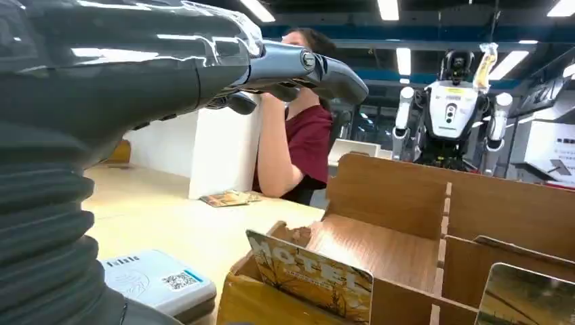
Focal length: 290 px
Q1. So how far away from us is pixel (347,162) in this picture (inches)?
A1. ~9.8 in

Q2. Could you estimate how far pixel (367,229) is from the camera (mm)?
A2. ~239 mm

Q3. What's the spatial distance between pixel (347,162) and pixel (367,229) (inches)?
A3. ~2.3 in

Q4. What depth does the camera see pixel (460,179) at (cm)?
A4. ~21.4 cm

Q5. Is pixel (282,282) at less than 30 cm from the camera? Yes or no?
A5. yes

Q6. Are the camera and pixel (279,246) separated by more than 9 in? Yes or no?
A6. no

